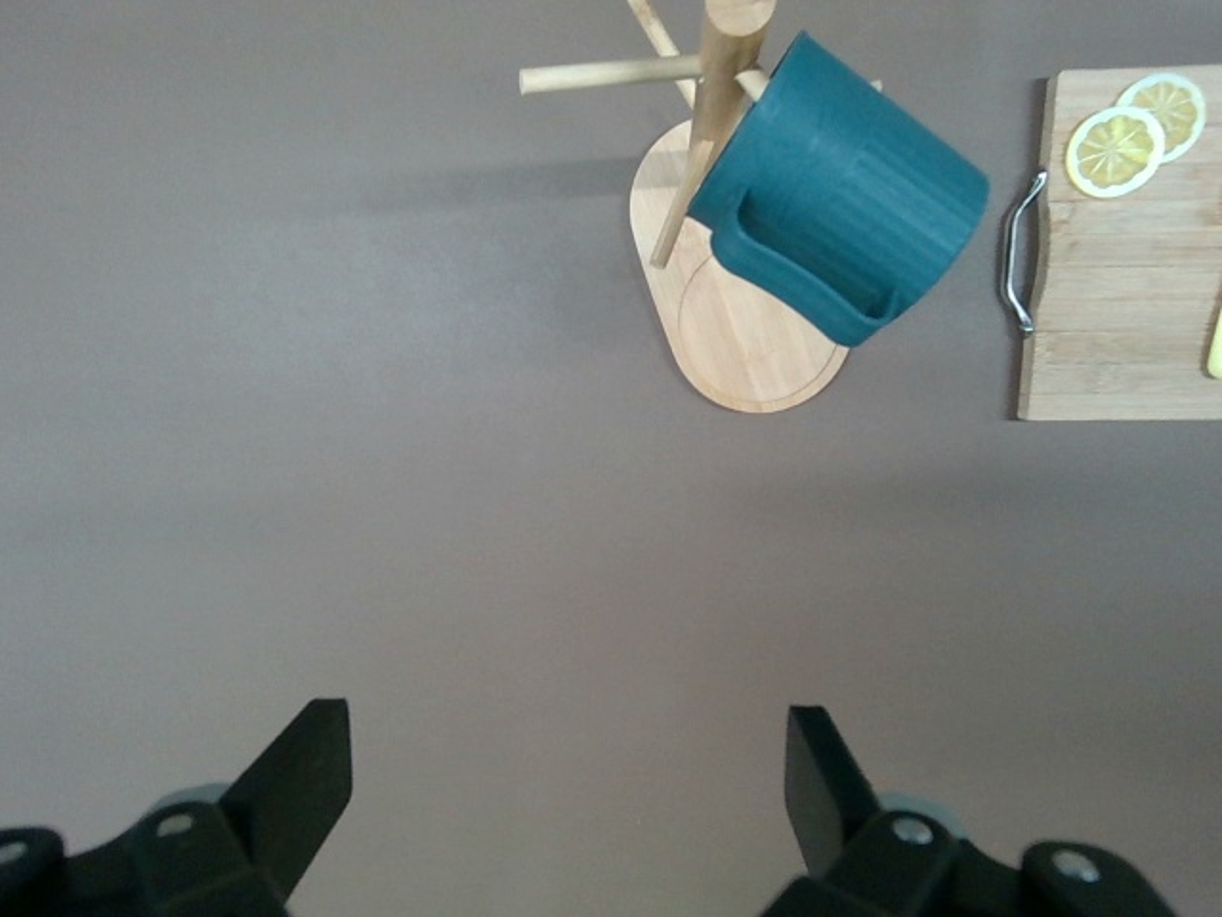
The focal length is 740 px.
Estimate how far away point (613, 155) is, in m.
0.547
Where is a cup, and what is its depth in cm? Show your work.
Location: (833, 201)
Edges: (737, 129), (935, 282)
Size in the image = sqrt((935 - 737)**2 + (282 - 129)**2) = 250 px
Real size ~ 8.9 cm
Distance = focal length * real size / size in the image = 740 * 8.9 / 250 = 26.3 cm
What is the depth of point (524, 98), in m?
0.544
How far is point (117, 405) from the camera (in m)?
0.612
